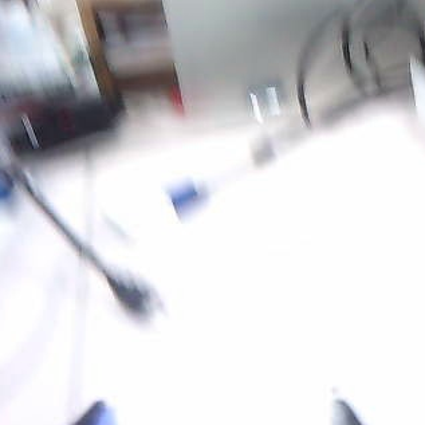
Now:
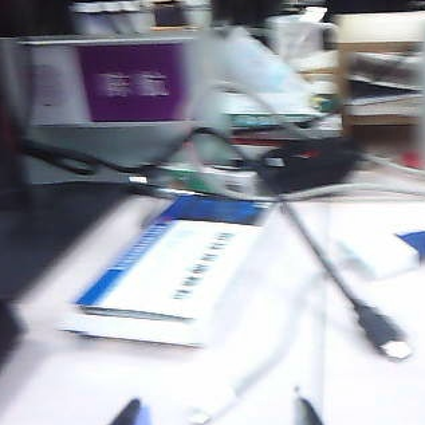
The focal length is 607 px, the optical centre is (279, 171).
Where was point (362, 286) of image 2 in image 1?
[120, 250]
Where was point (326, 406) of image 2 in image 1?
[85, 387]
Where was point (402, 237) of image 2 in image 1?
[164, 190]
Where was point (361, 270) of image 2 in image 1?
[120, 232]
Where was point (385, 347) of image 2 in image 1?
[141, 311]
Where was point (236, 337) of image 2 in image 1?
out of view
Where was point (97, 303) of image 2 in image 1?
out of view
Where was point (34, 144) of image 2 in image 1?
out of view
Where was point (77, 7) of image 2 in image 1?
out of view
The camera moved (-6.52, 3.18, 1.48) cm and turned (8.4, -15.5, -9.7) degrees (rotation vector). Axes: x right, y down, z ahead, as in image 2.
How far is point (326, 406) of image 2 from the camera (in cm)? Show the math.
Same point in image 1: (85, 387)
Lens distortion: small
Corrected for the turn = (85, 387) rotated by (-8.4, 15.5, 9.7) degrees = (208, 455)
Parallax in x = 208 - 326 = -118 px
Pixels from centre = 208 - 279 = -71 px
Depth = (focal length × move right - pixels from centre × move ahead) / parallax = (607 × (-6.52) - (-71) × 1.48) / (-118) = (-3957.64 - (-105.08)) / (-118) = -3852.56 / (-118) = 32.6 cm
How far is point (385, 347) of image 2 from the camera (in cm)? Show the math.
Same point in image 1: (141, 311)
Lens distortion: small
Corrected for the turn = (141, 311) rotated by (-8.4, 15.5, 9.7) degrees = (275, 391)
Parallax in x = 275 - 385 = -110 px
Pixels from centre = 275 - 279 = -4 px
Depth = (focal length × move right - pixels from centre × move ahead) / parallax = (607 × (-6.52) - (-4) × 1.48) / (-110) = (-3957.64 - (-5.92)) / (-110) = -3951.72 / (-110) = 35.9 cm
